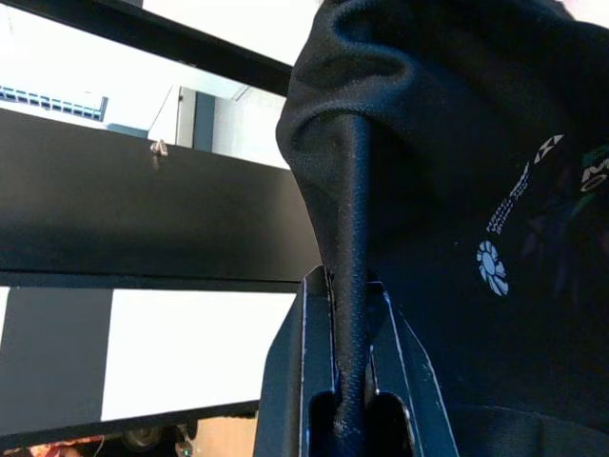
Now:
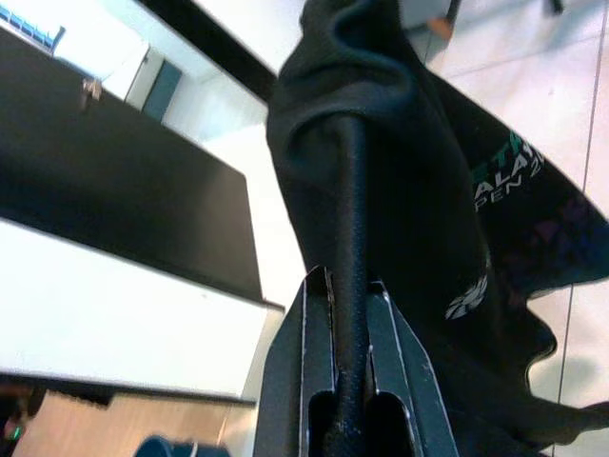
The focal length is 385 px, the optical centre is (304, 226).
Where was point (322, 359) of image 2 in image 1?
on the gripper
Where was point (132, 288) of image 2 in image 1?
[255, 312]
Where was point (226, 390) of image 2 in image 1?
hidden
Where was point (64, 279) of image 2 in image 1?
[199, 322]
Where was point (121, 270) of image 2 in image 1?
[241, 300]
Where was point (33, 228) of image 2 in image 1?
[163, 287]
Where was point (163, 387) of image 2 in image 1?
hidden
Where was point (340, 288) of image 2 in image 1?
on the gripper
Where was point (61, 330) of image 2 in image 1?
[212, 365]
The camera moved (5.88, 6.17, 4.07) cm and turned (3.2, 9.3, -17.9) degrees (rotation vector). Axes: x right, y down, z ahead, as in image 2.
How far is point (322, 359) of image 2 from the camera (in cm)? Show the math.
Same point in image 1: it moves with the camera, so can't triangulate
Depth by eye ≈ 7.1 cm
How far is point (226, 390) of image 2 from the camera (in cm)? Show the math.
Same point in image 1: hidden, so can't triangulate
Depth by eye ≈ 118.1 cm
